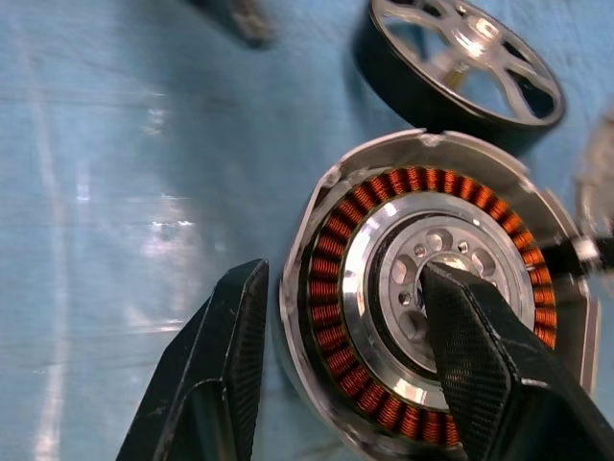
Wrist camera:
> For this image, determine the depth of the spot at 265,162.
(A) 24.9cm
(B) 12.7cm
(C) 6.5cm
B
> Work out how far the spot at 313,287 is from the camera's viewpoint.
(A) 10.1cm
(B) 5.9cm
A
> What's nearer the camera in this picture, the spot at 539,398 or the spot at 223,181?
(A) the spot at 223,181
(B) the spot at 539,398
B
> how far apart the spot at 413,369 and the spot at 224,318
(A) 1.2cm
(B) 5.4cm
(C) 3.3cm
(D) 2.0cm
B
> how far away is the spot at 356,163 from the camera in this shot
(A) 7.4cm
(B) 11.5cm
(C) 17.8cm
B
